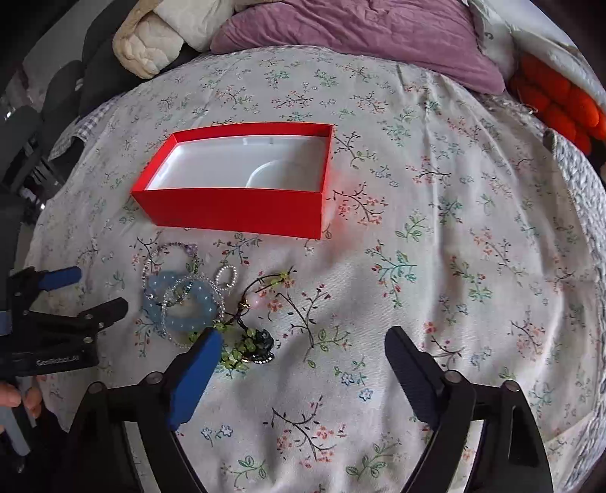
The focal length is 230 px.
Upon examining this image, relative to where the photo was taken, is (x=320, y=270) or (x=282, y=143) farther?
(x=282, y=143)

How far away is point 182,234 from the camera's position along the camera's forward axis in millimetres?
206

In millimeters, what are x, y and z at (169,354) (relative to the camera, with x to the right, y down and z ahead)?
(-109, 71, 158)

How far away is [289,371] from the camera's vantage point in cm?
15.1

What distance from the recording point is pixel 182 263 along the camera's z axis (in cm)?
19.3

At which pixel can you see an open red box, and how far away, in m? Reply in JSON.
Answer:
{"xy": [242, 214], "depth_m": 0.180}

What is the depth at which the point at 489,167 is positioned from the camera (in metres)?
0.225

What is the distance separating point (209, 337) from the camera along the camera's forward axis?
96mm

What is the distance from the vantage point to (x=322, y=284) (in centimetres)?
17.4

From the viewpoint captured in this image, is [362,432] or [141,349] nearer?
[362,432]

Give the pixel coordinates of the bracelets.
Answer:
(185, 300)

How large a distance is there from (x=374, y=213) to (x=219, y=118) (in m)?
0.265

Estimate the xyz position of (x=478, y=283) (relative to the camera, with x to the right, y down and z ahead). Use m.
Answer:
(0.155, 0.015, 0.164)

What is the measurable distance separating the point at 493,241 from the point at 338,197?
174mm

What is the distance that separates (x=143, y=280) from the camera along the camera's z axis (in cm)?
18.9

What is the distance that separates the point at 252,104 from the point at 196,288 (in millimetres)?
286

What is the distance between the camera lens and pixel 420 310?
16.3 cm

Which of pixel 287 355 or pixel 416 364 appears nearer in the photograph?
pixel 416 364

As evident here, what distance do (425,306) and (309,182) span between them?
136 mm
